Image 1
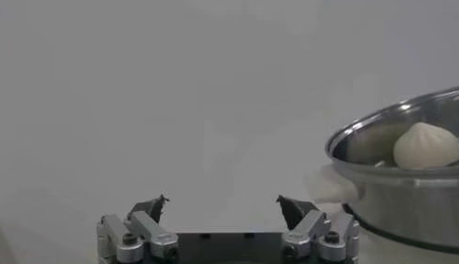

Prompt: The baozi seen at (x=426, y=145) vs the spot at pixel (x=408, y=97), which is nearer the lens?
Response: The baozi seen at (x=426, y=145)

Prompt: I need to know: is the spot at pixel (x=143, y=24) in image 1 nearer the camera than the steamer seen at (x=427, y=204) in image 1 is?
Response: No

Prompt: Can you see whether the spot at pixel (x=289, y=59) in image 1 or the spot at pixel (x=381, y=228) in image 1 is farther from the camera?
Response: The spot at pixel (x=289, y=59) in image 1

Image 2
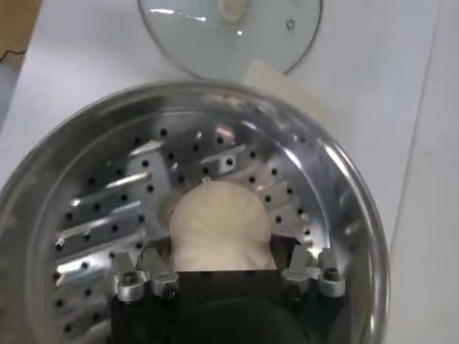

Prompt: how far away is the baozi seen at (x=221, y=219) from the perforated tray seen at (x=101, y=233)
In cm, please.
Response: 11.5 centimeters

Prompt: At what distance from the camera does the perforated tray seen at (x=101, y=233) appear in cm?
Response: 26.9 centimeters

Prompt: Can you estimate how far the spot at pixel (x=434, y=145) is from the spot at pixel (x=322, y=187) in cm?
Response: 32.6 centimeters

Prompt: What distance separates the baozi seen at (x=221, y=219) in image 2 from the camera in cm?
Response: 23.3 centimeters

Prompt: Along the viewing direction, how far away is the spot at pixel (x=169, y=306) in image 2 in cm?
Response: 14.0 centimeters

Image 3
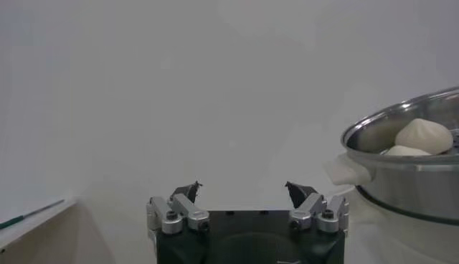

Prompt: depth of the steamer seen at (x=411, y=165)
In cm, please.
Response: 24.5 centimeters

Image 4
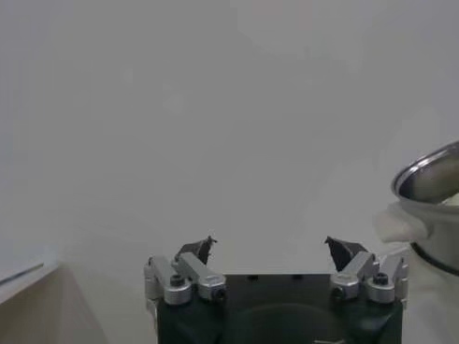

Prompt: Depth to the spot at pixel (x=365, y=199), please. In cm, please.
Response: 64.0 centimeters

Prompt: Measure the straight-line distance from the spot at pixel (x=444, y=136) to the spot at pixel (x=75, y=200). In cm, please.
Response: 79.5 centimeters

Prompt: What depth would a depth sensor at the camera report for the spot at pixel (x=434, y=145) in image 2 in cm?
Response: 50.2 centimeters

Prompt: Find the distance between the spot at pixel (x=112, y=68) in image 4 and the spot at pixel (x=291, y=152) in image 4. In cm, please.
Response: 40.3 centimeters

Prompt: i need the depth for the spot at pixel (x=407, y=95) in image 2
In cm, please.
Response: 50.3 centimeters

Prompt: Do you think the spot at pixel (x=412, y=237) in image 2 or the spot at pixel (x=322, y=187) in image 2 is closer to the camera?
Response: The spot at pixel (x=322, y=187) in image 2

